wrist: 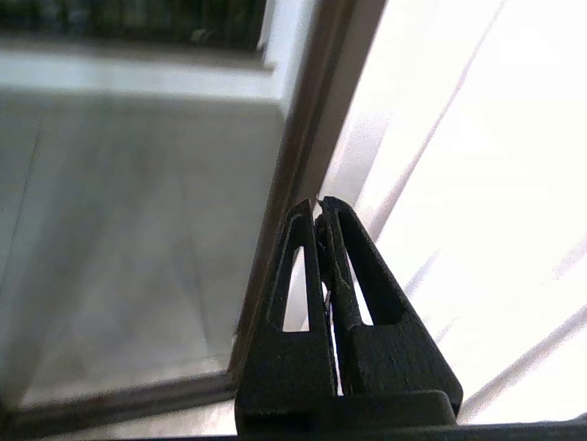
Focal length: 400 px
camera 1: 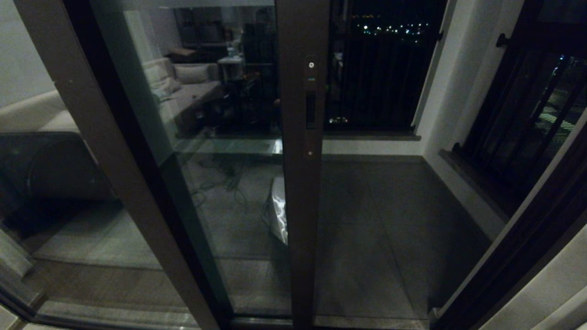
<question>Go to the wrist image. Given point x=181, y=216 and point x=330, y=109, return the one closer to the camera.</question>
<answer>Point x=330, y=109</answer>
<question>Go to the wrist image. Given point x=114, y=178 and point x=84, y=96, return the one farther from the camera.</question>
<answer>Point x=84, y=96</answer>
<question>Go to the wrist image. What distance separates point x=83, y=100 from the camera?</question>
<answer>1.92 meters</answer>
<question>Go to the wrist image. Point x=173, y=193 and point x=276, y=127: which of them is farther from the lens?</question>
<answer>Point x=276, y=127</answer>
